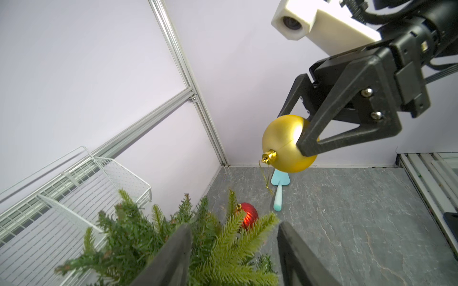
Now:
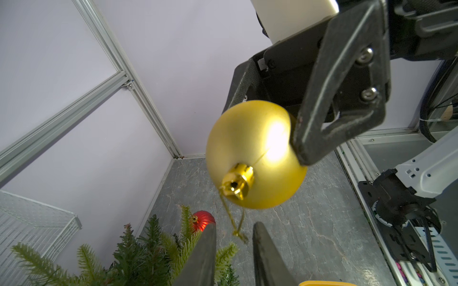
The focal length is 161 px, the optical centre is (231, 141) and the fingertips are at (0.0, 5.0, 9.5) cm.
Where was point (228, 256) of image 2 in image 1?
[267, 225]
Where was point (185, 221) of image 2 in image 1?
[230, 205]
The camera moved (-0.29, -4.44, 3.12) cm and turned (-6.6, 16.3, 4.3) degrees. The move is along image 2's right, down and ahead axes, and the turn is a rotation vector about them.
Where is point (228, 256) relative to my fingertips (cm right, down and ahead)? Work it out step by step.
Match in image 1: (267, 225)
Lens distortion: small
Without the rotation = (267, 225) rotated by (6.6, -16.3, -4.3) degrees = (225, 200)
Parallax in y = 200 - 256 = -56 px
Pixels from centre = 200 - 141 = 59 px
Depth = (focal length * move down - pixels from centre * move ahead) / parallax = (161 * (-4.44) - 59 * 3.12) / (-56) = (-714.84 - 184.08) / (-56) = -898.92 / (-56) = 16.1 cm
Right of the camera ≈ -0.2 cm
Down from the camera ≈ 10.8 cm
From the fingertips = (right, down, depth) - fingertips = (-0.2, 10.8, 16.1) - (0.0, 5.0, 9.5) = (-0.2, 5.8, 6.6) cm
Between the fingers? no
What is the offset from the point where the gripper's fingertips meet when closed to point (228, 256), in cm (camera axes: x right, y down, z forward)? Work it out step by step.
Match in image 1: (267, 225)
Lens distortion: small
Without the rotation = (267, 225) rotated by (6.6, -16.3, -4.3) degrees = (225, 200)
Parallax in y = 200 - 256 = -56 px
Pixels from centre = 200 - 141 = 59 px
Depth = (focal length * move down - pixels from centre * move ahead) / parallax = (161 * (-4.44) - 59 * 3.12) / (-56) = (-714.84 - 184.08) / (-56) = -898.92 / (-56) = 16.1 cm
Right of the camera ≈ -0.3 cm
Down from the camera ≈ 10.8 cm
From the fingertips = (right, down, depth) - fingertips = (-0.3, 10.8, 16.1) - (0.0, 5.0, 9.5) = (-0.3, 5.8, 6.6) cm
Between the fingers? no
